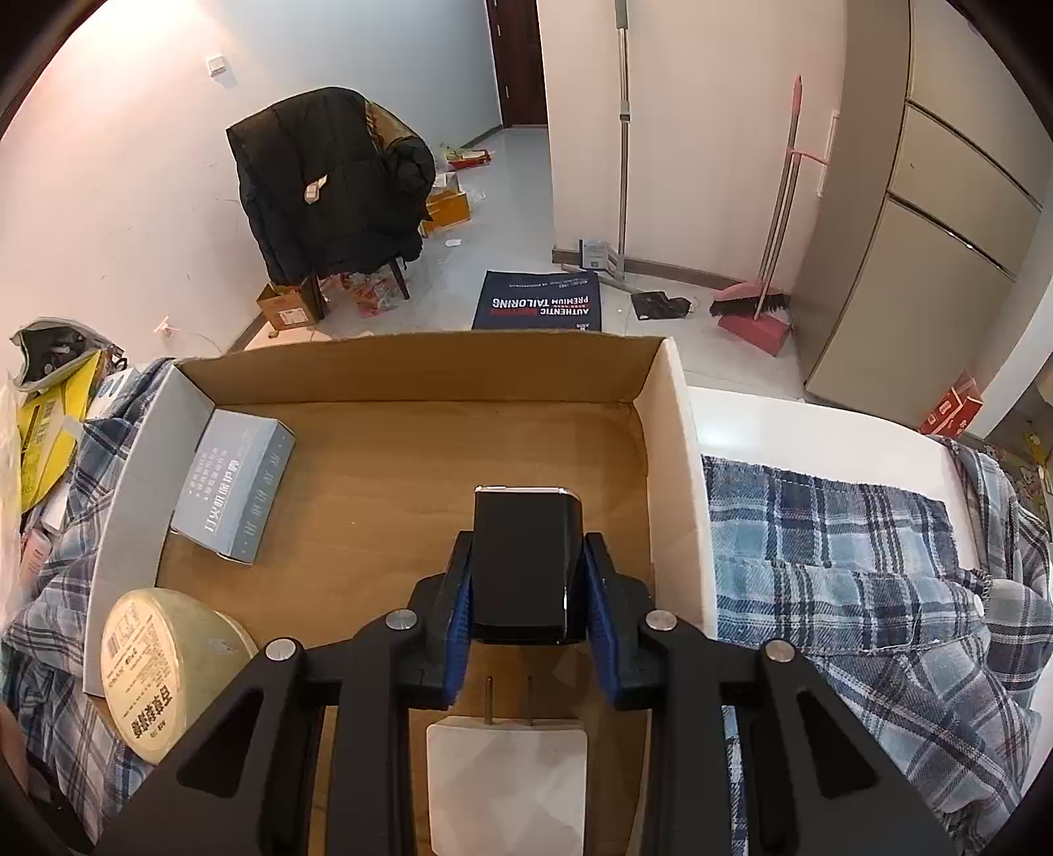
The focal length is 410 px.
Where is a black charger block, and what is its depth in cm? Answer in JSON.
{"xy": [526, 567], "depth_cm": 9.7}
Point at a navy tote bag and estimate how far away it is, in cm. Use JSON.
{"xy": [539, 301], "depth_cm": 136.1}
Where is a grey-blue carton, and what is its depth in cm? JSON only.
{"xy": [231, 484], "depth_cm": 13.5}
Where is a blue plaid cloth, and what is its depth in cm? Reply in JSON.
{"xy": [856, 547], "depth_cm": 12.3}
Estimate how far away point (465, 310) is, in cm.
139.1
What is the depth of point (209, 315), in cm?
124.2
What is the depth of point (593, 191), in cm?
120.3
